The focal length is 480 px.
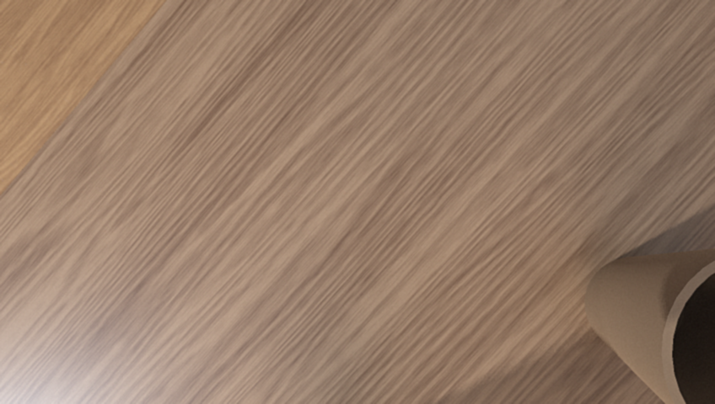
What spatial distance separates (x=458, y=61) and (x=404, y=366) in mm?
171

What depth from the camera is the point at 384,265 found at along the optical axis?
0.27 m

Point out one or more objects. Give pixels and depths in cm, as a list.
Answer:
- cup (649, 316): 16.5 cm

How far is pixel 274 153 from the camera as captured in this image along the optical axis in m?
0.28

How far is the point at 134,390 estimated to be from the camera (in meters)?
0.28

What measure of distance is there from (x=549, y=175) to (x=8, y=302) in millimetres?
330

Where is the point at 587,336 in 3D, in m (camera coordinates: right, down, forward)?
(0.120, 0.070, 0.253)

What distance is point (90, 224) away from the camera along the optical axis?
294 millimetres

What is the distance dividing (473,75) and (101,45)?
1382mm

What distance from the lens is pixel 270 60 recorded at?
0.28 m

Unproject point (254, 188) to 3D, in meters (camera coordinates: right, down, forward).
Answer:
(-0.060, -0.008, 0.281)

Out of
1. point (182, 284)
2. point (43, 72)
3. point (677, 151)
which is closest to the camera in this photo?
point (677, 151)

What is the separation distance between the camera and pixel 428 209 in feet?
0.88

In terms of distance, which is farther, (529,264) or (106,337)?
(106,337)

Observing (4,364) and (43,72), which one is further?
(43,72)

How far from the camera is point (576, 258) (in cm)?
25.6

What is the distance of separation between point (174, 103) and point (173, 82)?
0.01m

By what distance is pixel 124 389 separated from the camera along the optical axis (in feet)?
0.94
